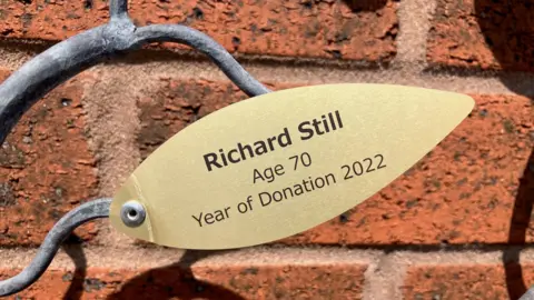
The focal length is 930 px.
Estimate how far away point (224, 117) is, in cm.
32.6
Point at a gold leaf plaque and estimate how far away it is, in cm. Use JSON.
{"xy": [284, 163], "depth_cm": 32.9}
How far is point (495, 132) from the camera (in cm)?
45.7
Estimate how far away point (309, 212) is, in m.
0.334
